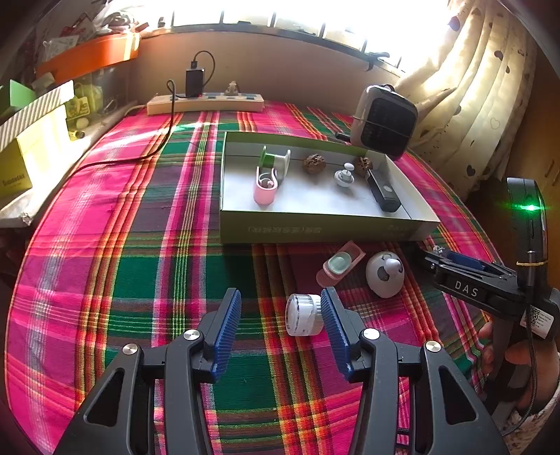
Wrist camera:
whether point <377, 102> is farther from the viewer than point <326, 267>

yep

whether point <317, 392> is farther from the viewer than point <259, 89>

nope

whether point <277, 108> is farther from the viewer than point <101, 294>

yep

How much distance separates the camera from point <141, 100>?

approx. 43.5 cm

